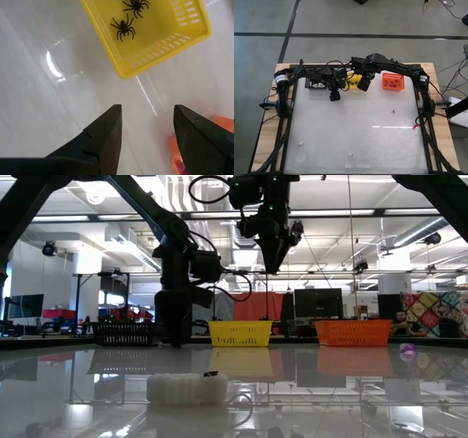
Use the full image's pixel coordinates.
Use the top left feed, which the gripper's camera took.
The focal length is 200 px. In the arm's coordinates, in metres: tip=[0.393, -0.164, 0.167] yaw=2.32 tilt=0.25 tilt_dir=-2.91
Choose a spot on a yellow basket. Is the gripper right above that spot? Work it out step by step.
Yellow basket: pixel (141, 14)
Going straight down, the gripper lands at: (126, 78)
Gap right in the picture ~ 0.018 m
Gap up in the picture ~ 0.081 m
Picture right, in the arm's axes = (cos(yaw), sin(yaw)) = (cos(2.32), sin(2.32)) = (-0.681, 0.732)
Picture up, in the arm's axes = (-sin(yaw), cos(yaw)) = (-0.732, -0.681)
Move = gap right * picture right + gap up * picture up = 0.018 * (-0.681, 0.732) + 0.081 * (-0.732, -0.681) = (-0.072, -0.042) m
New position = tip + move = (0.393, -0.164) + (-0.072, -0.042) = (0.321, -0.206) m
Length of the move = sqrt((-0.072)**2 + (-0.042)**2) = 0.083 m
Lined up (within 0.02 m)? 0.083 >= 0.02, so no
